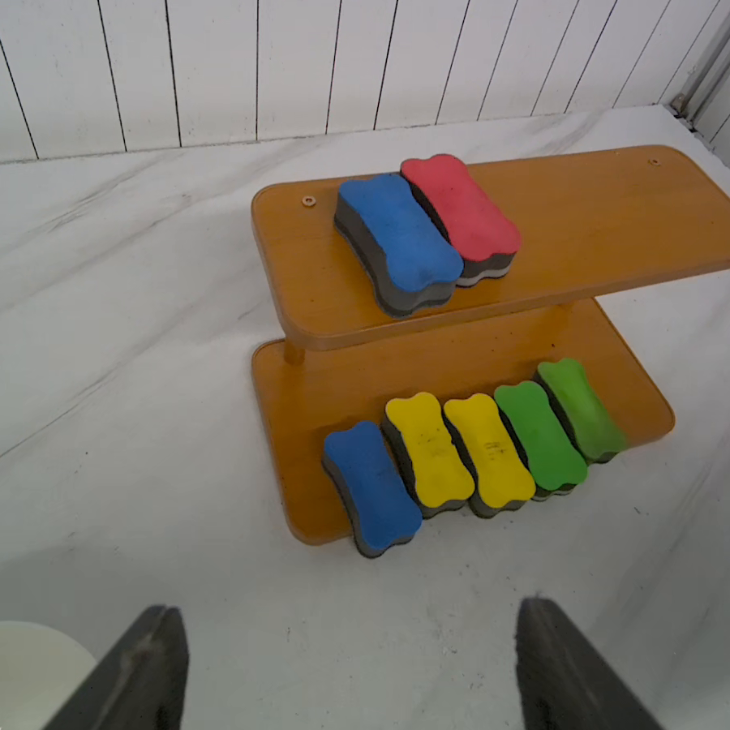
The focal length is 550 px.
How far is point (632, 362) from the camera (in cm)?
42.9
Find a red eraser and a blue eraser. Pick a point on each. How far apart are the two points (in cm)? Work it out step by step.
Red eraser: at (483, 235), depth ~ 25.9 cm
Blue eraser: at (381, 508), depth ~ 30.7 cm
Gap in the image plane ~ 14.4 cm
Depth gap = 30.7 - 25.9 = 4.8 cm
Total distance = sqrt(gap in the image plane**2 + depth gap**2) = sqrt(14.4**2 + 4.8**2) = 15.2 cm
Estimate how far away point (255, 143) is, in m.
0.54
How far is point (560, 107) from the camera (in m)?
0.69
